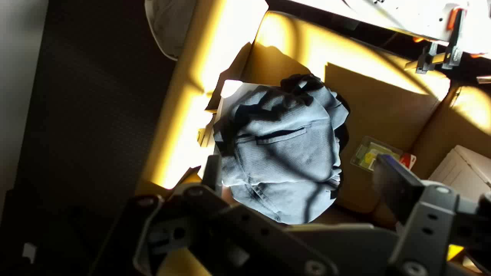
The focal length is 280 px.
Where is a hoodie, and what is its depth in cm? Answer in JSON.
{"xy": [287, 153], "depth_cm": 65.5}
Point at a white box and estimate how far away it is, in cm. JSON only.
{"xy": [460, 169], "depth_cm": 68.8}
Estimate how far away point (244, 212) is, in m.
0.095
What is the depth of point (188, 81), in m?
0.679
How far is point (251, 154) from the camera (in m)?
0.622
